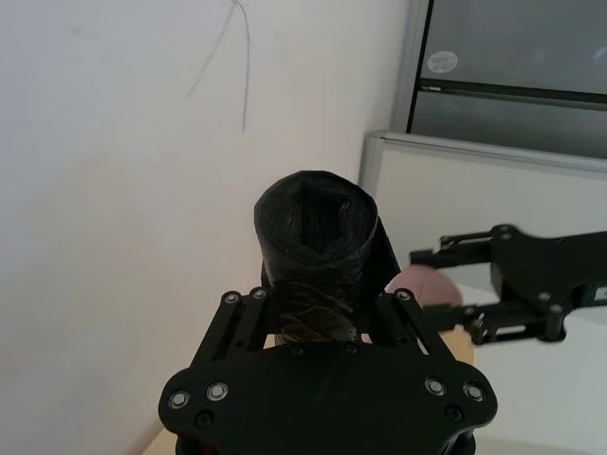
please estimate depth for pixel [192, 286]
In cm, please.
34.2 cm.
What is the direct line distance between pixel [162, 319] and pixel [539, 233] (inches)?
27.6 in.
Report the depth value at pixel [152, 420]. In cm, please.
34.0 cm.
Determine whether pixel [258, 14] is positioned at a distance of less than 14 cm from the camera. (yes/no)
No.
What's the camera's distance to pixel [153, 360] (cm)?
31.9 cm.
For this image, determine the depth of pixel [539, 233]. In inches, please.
28.1 in.
